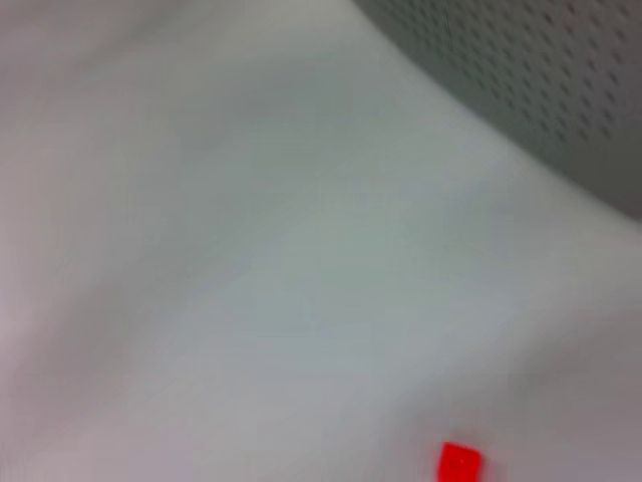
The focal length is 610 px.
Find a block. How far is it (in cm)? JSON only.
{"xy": [459, 464], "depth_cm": 24.4}
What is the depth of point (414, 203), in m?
0.315
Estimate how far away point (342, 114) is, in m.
0.357
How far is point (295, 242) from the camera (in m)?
0.324
